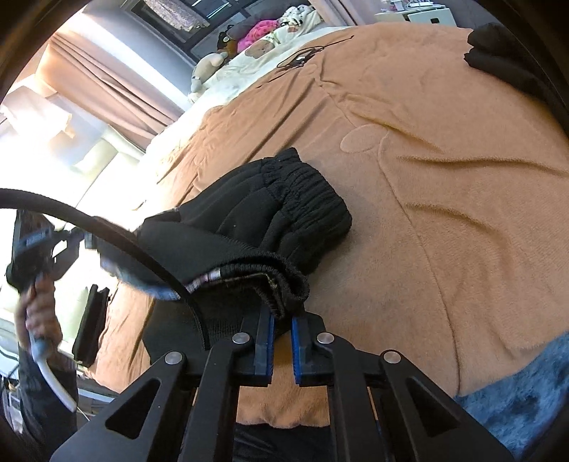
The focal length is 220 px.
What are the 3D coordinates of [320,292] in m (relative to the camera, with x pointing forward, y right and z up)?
(0.147, 0.026, -0.035)

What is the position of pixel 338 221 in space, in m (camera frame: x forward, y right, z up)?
(0.154, 0.039, 0.013)

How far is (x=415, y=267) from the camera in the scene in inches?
4.55

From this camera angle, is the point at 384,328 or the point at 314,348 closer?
the point at 314,348

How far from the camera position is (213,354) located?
0.220 feet

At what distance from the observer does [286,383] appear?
129 millimetres

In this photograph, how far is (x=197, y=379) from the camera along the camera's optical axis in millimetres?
60

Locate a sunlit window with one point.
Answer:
[53,149]

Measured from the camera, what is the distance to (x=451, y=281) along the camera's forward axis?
98mm

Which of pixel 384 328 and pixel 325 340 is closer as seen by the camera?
pixel 325 340

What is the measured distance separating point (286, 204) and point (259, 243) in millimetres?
33

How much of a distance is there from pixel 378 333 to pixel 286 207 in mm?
101

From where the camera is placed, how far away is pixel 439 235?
0.114 m

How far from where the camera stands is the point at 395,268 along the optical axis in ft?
0.404

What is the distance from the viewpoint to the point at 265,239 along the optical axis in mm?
150

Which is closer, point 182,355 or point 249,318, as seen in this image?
point 182,355

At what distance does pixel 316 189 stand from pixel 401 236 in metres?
0.067

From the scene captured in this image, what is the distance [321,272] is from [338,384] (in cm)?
10.4
